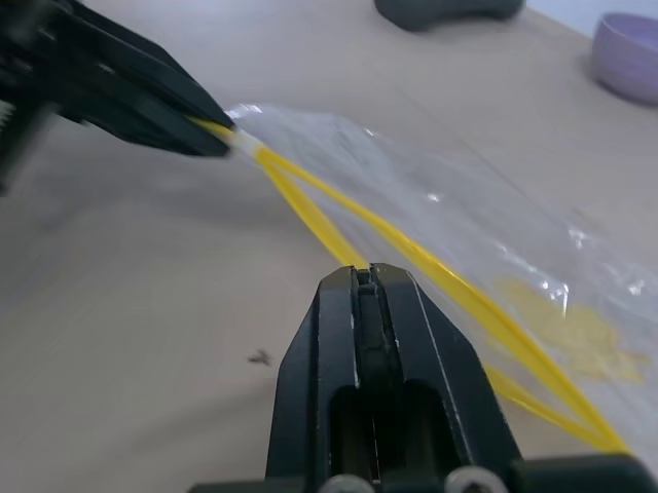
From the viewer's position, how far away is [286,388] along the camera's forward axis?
6.3 cm

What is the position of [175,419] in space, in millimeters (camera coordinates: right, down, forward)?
(-49, 57, 132)

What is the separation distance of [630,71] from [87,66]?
16.66 inches

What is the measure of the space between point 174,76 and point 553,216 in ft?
0.719

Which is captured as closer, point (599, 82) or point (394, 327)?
point (394, 327)

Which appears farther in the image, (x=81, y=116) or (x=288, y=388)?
(x=81, y=116)

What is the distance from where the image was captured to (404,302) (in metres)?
0.074

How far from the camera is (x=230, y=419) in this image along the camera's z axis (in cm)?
13.5

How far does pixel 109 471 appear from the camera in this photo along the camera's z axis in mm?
119

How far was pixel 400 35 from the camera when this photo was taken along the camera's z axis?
0.416 meters

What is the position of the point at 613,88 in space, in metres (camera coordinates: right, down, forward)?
(0.296, -0.162, 0.413)

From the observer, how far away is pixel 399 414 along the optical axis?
61mm

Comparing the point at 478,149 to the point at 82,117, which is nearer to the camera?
the point at 82,117

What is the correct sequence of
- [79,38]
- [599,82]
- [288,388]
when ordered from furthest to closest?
[599,82] → [79,38] → [288,388]

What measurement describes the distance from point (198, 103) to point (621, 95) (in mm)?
435

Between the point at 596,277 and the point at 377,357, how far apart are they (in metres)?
0.195

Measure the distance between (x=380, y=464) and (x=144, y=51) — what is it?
162mm

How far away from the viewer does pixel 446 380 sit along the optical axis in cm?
6.1

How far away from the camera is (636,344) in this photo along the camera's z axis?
0.184 m

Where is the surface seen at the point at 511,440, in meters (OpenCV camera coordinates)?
(0.027, 0.028, 0.058)

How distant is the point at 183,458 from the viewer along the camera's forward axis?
0.408 ft

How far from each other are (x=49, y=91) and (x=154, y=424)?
0.126 meters

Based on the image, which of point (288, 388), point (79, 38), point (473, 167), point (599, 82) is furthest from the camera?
point (599, 82)
